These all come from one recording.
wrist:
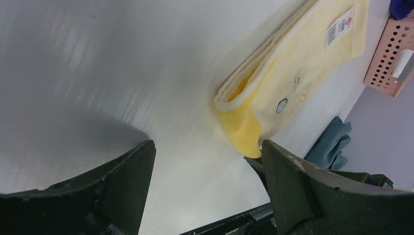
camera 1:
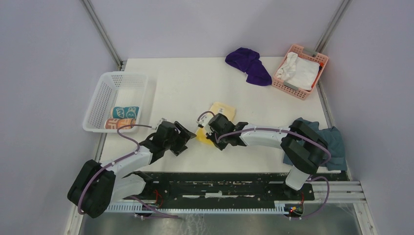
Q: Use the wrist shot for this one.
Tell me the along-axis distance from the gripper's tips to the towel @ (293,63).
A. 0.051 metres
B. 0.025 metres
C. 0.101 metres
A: C
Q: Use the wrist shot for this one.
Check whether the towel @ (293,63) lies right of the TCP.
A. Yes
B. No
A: A
